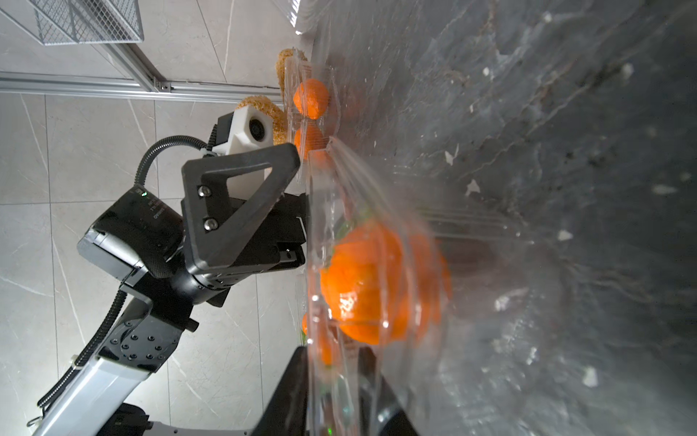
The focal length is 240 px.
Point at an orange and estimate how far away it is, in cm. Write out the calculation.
Location: (310, 99)
Endpoints: (303, 114), (320, 81)
Apparent size = sqrt((320 - 303)^2 + (114 - 81)^2) = 37 px
Real size: about 5.6 cm
Depth = focal length * real size / apparent size = 240 * 5.6 / 37 = 36.3 cm
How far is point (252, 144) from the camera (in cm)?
21.4
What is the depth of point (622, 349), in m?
0.074
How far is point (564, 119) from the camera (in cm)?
8.5
